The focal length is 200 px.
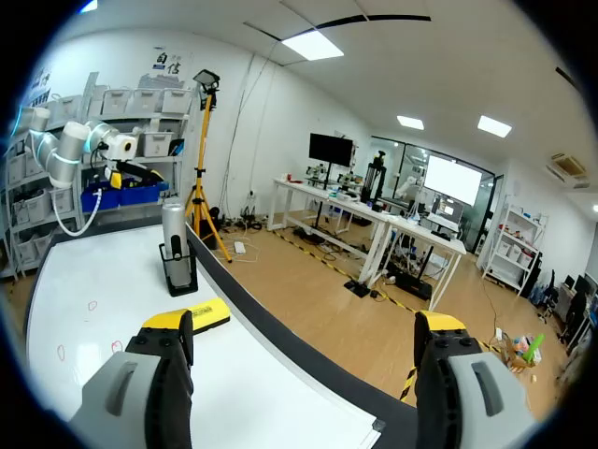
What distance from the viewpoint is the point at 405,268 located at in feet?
7.76

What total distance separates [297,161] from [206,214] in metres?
2.22

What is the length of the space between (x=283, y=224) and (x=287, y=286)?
4.592ft

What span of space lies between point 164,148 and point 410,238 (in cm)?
329.7

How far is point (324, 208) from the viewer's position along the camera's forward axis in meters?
4.05

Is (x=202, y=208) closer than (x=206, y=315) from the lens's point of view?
No

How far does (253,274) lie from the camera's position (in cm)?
178.7

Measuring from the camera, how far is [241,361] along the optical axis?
25.9cm

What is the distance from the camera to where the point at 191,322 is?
0.294ft

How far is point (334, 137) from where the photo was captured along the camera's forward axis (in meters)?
2.27

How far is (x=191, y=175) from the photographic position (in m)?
2.10

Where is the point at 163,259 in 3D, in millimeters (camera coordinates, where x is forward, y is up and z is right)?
(312, -60, -276)

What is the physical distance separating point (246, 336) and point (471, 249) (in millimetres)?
6125

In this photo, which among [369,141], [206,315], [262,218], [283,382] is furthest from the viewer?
[369,141]

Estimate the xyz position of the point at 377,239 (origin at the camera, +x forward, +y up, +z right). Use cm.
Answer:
(176.0, -10.5, 69.4)

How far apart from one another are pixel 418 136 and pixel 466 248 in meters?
3.45

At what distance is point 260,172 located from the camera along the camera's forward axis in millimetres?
2979

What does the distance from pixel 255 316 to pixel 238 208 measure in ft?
8.93

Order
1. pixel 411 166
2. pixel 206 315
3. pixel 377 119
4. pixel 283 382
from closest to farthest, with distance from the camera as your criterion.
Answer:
pixel 283 382
pixel 206 315
pixel 377 119
pixel 411 166

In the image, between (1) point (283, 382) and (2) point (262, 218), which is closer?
(1) point (283, 382)

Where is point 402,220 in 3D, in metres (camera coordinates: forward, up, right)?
(1.787, 0.084, 0.975)

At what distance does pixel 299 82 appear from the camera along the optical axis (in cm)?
280.6

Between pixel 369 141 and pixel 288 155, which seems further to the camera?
pixel 369 141
